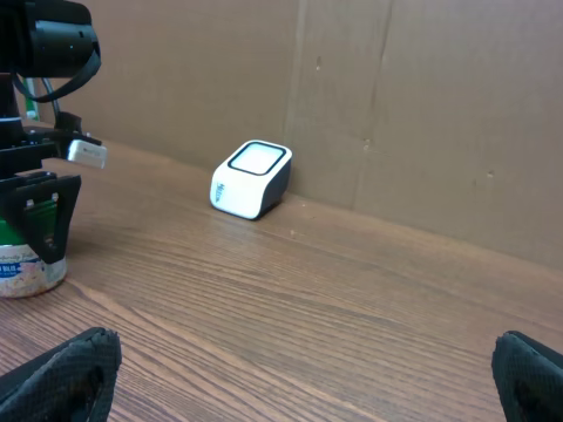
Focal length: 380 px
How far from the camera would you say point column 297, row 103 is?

I'd estimate 64.6 cm.

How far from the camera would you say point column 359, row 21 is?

I'd estimate 55.6 cm.

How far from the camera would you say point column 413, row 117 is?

I'd estimate 56.3 cm.

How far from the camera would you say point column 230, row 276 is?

I'd estimate 45.0 cm.

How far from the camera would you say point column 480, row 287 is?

I'd estimate 47.5 cm.

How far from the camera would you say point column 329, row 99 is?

I'd estimate 61.7 cm.

